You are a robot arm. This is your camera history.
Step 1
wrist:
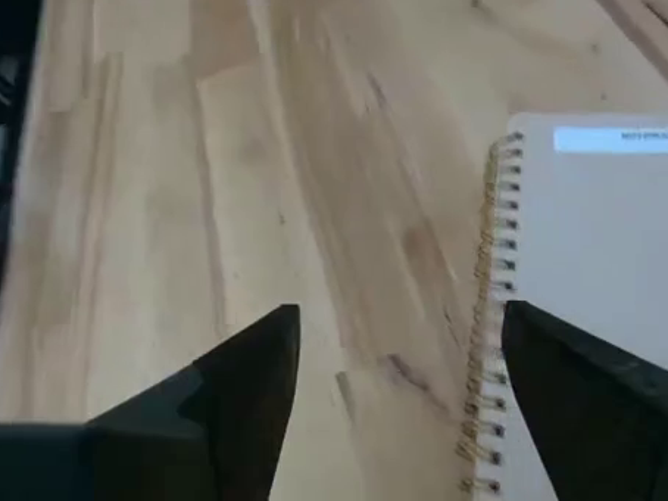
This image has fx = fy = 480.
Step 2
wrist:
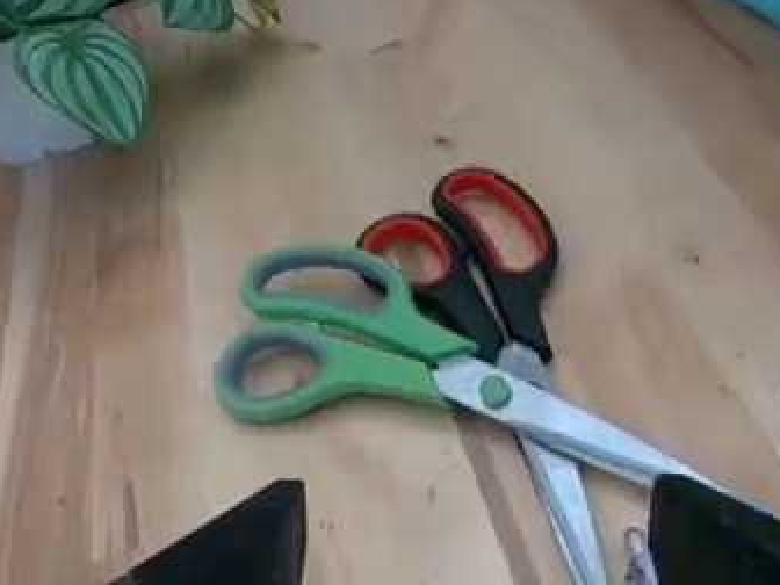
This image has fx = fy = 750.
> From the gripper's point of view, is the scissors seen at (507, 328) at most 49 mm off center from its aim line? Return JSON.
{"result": true}
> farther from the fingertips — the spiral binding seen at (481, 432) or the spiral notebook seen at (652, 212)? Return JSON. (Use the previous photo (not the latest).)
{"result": "spiral notebook"}
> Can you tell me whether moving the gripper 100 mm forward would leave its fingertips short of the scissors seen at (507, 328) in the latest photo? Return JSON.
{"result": true}
